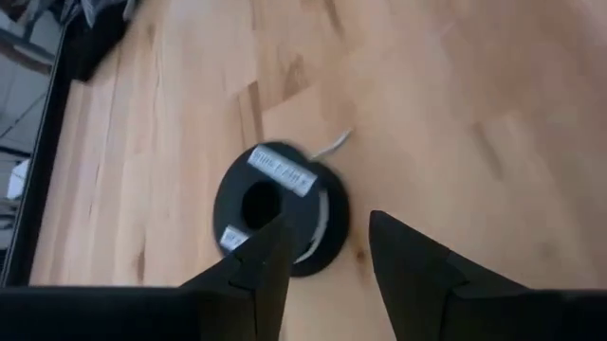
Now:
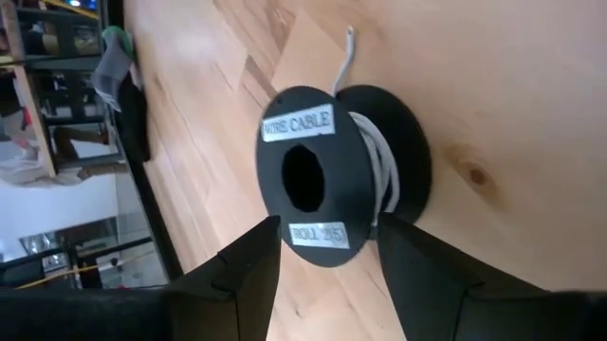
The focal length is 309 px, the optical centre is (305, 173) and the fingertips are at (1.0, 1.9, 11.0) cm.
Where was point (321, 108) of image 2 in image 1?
[308, 175]
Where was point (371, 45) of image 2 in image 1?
[348, 146]
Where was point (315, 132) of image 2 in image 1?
[291, 185]
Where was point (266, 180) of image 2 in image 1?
[227, 189]
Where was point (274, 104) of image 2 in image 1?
[275, 144]
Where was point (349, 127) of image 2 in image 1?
[314, 199]
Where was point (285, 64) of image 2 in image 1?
[281, 110]
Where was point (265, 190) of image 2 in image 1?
[221, 195]
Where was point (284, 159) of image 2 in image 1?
[253, 184]
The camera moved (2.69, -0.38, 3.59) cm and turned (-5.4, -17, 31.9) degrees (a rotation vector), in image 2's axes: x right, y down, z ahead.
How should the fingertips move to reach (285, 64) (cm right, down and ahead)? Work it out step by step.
In image 1: (281, 110)
Lens distortion: small
With the camera's turn undone = (281, 110) rotated by (5.4, 17, -31.9) degrees = (330, 78)
Parallax in x = 330 − 285 = 45 px
Pixels from centre = 330 − 305 = 25 px
Depth = (focal length × move right − pixels from centre × move ahead) ÷ parallax = (309 × 2.69 − 25 × 3.59) ÷ 45 = (831.21 − 89.75) ÷ 45 = 741.46 ÷ 45 = 16.5 cm
Right of the camera = (x − centre x) × depth ÷ focal length = (285 − 305) × 16.5 ÷ 309 = -1.1 cm
Down from the camera = (y − centre y) × depth ÷ focal length = (64 − 173) × 16.5 ÷ 309 = -5.8 cm
From the fingertips = (right, down, depth) − fingertips = (-1.1, -5.8, 16.5) − (1.0, 1.9, 11.0) = (-2.1, -7.7, 5.5) cm
Between the fingers? no
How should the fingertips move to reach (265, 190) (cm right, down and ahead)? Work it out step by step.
In image 1: (221, 195)
Lens distortion: small
With the camera's turn undone = (221, 195) rotated by (5.4, 17, -31.9) degrees = (326, 182)
Parallax in x = 326 − 265 = 61 px
Pixels from centre = 326 − 305 = 21 px
Depth = (focal length × move right − pixels from centre × move ahead) ÷ parallax = (309 × 2.69 − 21 × 3.59) ÷ 61 = (831.21 − 75.39) ÷ 61 = 755.82 ÷ 61 = 12.4 cm
Right of the camera = (x − centre x) × depth ÷ focal length = (265 − 305) × 12.4 ÷ 309 = -1.6 cm
Down from the camera = (y − centre y) × depth ÷ focal length = (190 − 173) × 12.4 ÷ 309 = 0.7 cm
From the fingertips = (right, down, depth) − fingertips = (-1.6, 0.7, 12.4) − (1.0, 1.9, 11.0) = (-2.6, -1.2, 1.4) cm
Between the fingers? no
